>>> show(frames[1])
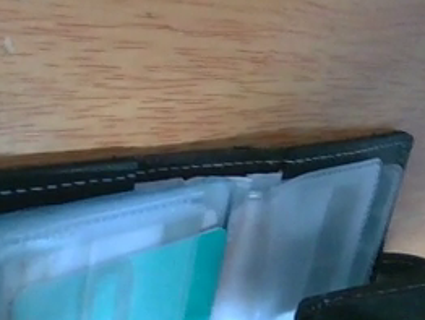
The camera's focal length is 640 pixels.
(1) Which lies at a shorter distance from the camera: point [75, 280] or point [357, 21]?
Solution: Point [75, 280]
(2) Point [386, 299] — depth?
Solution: 6.0 in
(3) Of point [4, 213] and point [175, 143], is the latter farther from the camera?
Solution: Yes
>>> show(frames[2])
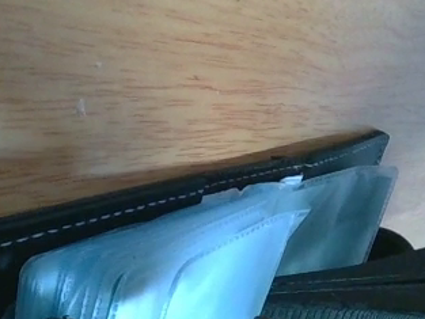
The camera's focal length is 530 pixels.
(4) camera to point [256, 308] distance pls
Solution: 5.7 in
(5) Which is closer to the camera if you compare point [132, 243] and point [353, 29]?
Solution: Point [132, 243]
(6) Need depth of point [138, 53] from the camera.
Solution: 3.6 in
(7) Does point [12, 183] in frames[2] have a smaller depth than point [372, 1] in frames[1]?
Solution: Yes
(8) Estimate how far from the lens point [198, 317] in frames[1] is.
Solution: 5.5 in
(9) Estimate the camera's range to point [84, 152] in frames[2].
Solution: 3.6 in
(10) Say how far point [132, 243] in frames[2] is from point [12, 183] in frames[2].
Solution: 1.0 in
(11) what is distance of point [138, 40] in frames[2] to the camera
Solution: 3.6 in
